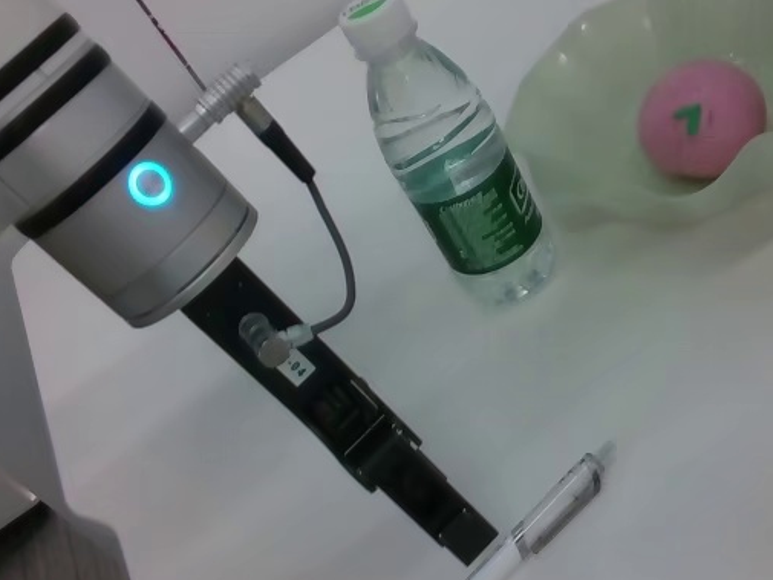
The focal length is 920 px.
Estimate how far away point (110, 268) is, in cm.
28.3
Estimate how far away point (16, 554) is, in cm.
179.3
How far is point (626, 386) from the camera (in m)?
0.446
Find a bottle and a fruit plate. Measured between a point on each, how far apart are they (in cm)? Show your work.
Bottle: pixel (441, 138), depth ~ 45.4 cm
Fruit plate: pixel (770, 14), depth ~ 56.2 cm
Gap in the image plane ~ 21.5 cm
Depth gap = 56.2 - 45.4 = 10.8 cm
Distance = sqrt(gap in the image plane**2 + depth gap**2) = sqrt(21.5**2 + 10.8**2) = 24.1 cm
